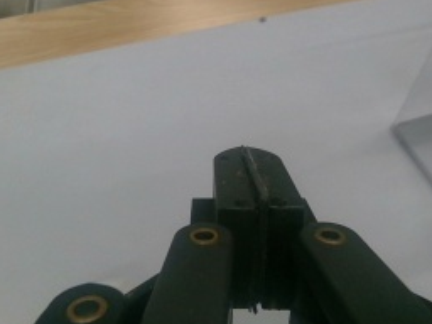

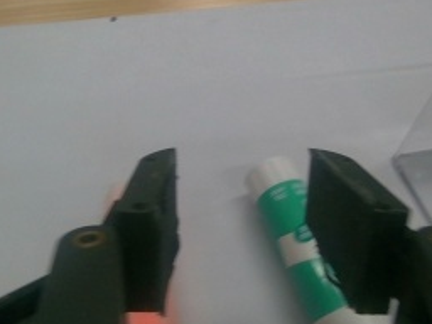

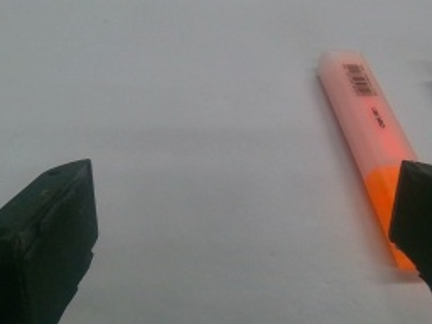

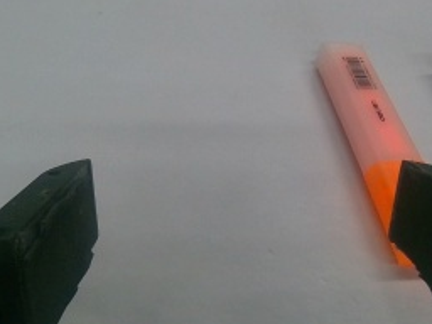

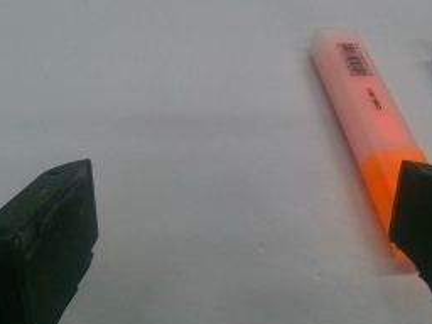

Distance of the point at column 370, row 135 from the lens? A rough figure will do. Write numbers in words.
Fifteen centimetres.

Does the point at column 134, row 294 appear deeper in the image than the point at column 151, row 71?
No.

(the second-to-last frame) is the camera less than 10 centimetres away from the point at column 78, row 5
No.

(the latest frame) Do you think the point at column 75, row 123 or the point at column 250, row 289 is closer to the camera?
The point at column 250, row 289.

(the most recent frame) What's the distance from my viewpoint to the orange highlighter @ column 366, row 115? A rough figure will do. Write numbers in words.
Fifteen centimetres.

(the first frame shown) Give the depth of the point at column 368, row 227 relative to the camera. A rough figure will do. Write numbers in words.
Seventeen centimetres.

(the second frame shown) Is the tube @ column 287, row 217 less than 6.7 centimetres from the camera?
No.

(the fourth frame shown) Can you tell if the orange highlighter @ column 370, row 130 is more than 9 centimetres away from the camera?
Yes.

